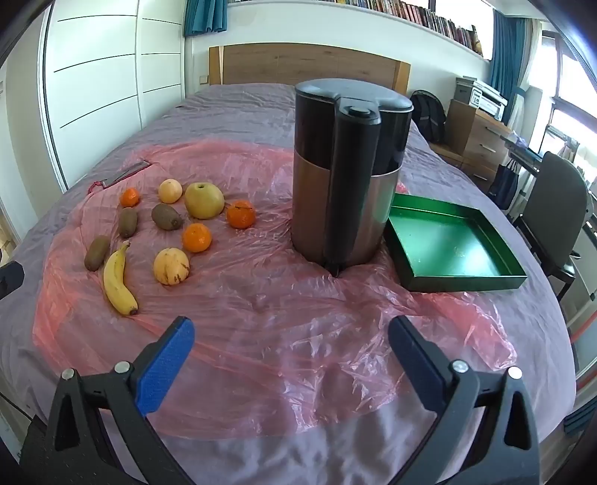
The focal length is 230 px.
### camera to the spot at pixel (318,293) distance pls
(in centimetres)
26.7

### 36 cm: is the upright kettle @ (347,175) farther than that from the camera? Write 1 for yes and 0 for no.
0

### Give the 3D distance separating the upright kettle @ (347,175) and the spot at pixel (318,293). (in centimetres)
15.3

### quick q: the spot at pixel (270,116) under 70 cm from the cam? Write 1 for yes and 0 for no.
0

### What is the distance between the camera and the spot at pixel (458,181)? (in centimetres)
61.5

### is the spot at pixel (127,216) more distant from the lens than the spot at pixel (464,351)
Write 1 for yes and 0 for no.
1

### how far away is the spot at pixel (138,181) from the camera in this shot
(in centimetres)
44.4

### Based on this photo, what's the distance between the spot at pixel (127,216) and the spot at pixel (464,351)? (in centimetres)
55.9

